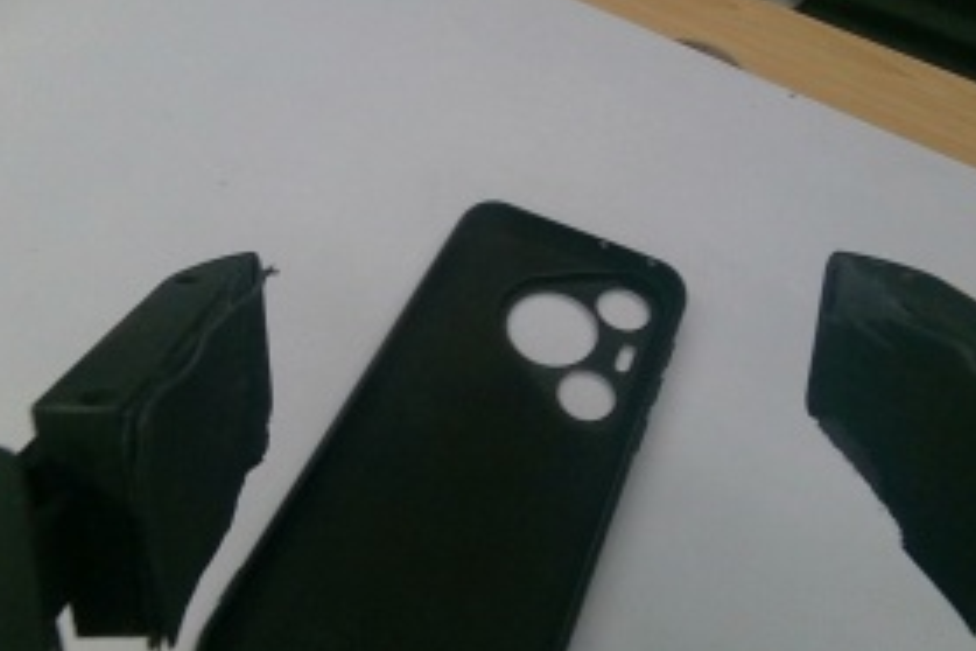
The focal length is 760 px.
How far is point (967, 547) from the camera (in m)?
0.07
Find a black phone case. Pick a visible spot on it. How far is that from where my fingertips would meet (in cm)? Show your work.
Where the fingertips would meet: at (530, 292), depth: about 11.2 cm
Black phone case: at (425, 554), depth: about 19.3 cm
Ahead = object depth - fingertip depth = 19.3 - 11.2 = 8.1 cm
Right of the fingertips: about -2.0 cm
Down from the fingertips: about 7.1 cm
Straight-line distance = sqrt(ahead^2 + right^2 + down^2) = sqrt(8.1^2 + (-2.0)^2 + 7.1^2) = 11.0 cm
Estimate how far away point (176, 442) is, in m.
0.07
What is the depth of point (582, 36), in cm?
34.4
